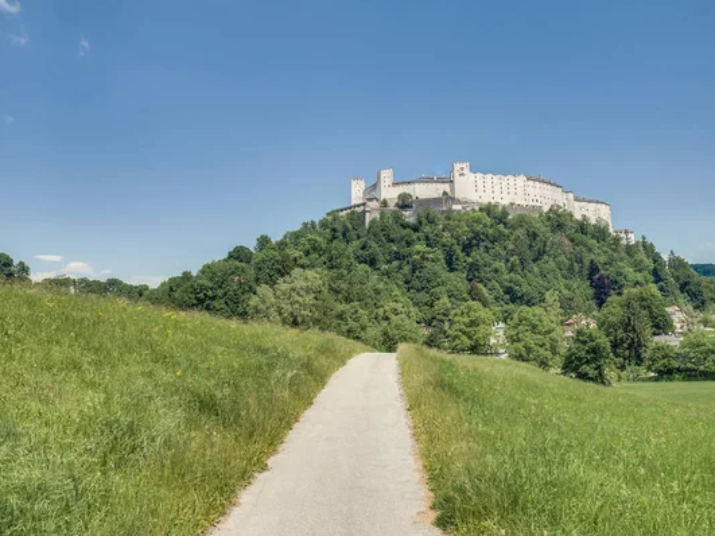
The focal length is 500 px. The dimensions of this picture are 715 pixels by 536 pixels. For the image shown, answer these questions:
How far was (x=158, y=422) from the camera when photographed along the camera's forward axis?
270 inches

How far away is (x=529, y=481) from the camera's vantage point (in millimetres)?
5614

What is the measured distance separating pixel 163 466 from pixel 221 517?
91 cm

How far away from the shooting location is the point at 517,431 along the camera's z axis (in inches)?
346

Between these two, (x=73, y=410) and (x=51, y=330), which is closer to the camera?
(x=73, y=410)

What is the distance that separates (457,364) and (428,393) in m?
13.7

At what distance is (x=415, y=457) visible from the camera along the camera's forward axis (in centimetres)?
836

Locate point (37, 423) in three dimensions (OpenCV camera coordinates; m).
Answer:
(-3.74, 1.82, 6.00)

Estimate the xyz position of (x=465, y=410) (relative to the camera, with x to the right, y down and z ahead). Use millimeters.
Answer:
(2360, 3113, 10972)

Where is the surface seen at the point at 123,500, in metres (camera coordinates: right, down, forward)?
(-2.28, 2.27, 4.98)

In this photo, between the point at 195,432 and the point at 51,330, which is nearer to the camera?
the point at 195,432

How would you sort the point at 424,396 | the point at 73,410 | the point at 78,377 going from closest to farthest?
1. the point at 73,410
2. the point at 78,377
3. the point at 424,396

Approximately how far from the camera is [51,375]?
26.2ft

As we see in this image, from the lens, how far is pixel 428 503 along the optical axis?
21.1 ft

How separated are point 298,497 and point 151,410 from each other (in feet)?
8.16

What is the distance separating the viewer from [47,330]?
997 centimetres

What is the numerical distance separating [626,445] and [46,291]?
14.9 m

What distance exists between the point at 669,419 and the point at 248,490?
16.0 meters

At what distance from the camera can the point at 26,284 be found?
584 inches

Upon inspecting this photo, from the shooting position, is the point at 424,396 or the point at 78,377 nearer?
the point at 78,377

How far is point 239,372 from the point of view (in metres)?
11.1

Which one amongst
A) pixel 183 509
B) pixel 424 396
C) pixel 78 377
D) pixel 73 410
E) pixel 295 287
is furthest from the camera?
pixel 295 287

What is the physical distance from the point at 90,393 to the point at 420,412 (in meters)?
6.52
